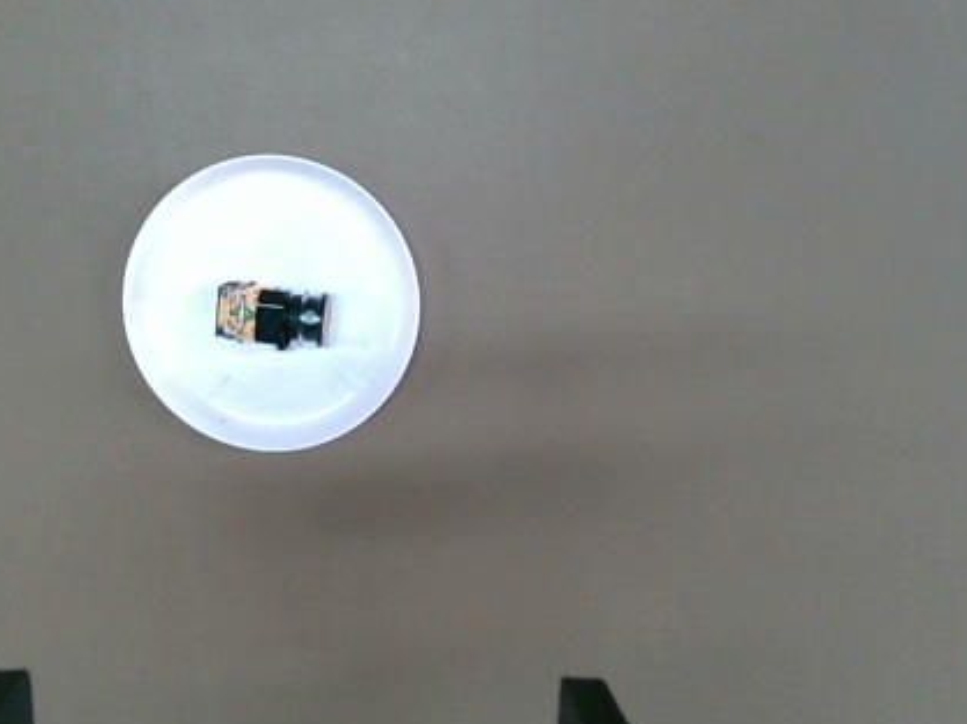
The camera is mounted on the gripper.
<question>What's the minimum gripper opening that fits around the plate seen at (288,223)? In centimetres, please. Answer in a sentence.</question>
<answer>The width of the plate seen at (288,223) is 18.4 cm.</answer>
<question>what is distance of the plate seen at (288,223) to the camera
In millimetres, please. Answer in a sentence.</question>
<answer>The z-distance from the camera to the plate seen at (288,223) is 565 mm.</answer>
